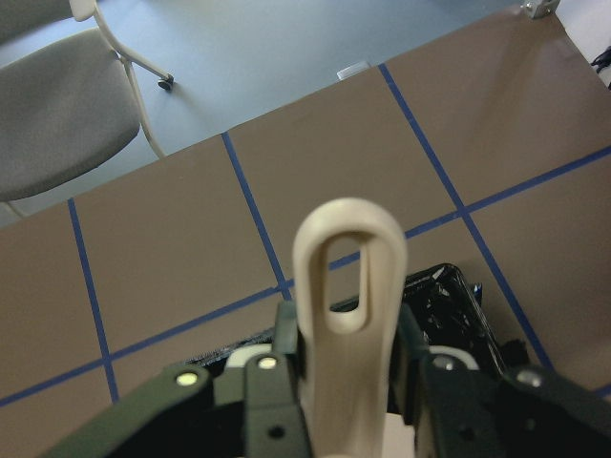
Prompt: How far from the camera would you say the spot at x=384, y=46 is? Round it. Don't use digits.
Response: One hundred forty-nine centimetres

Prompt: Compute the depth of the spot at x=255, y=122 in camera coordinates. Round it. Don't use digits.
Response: Sixty-two centimetres

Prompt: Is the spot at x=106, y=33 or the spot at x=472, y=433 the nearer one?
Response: The spot at x=472, y=433

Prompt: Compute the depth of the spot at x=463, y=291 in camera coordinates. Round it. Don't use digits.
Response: Forty-five centimetres

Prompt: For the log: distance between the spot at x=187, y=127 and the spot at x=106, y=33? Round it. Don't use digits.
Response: Forty-six centimetres

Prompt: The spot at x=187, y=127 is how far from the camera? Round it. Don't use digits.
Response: One hundred forty-nine centimetres

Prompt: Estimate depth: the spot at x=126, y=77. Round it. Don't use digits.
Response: One hundred four centimetres

